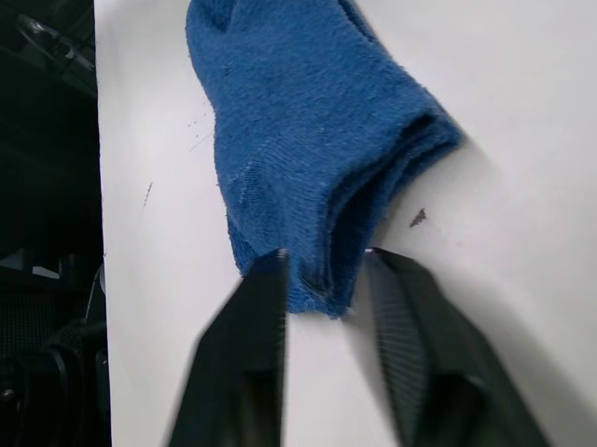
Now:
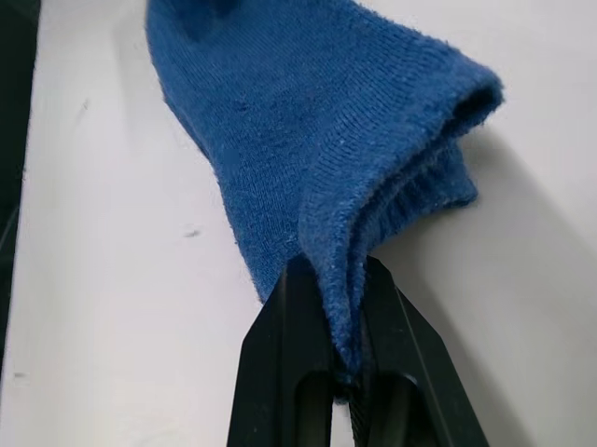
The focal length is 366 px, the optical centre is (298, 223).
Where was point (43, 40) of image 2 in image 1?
[105, 127]
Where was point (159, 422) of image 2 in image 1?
out of view
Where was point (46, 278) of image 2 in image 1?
[137, 364]
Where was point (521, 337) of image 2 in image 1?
out of view
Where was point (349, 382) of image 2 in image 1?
on the gripper
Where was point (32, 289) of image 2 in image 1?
[126, 374]
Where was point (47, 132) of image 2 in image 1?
[119, 216]
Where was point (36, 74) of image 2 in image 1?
[103, 161]
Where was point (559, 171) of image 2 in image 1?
out of view
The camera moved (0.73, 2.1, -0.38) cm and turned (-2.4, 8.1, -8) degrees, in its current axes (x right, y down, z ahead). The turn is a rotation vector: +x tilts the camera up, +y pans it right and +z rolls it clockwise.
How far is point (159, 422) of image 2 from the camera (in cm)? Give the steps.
Same point in image 1: out of view, so can't triangulate
Depth ≈ 11.9 cm
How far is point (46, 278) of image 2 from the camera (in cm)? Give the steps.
Same point in image 1: (137, 364)
Lens distortion: small
Without the rotation = (137, 364) rotated by (2.4, -8.1, 8) degrees = (55, 328)
Parallax in y = 328 - 278 = 50 px
Pixels from centre = 328 - 223 = 105 px
Depth = (focal length * move down - pixels from centre * move ahead) / parallax = (366 * 2.1 - 105 * (-0.38)) / 50 = (768.6 - (-39.9)) / 50 = 808.5 / 50 = 16.2 cm
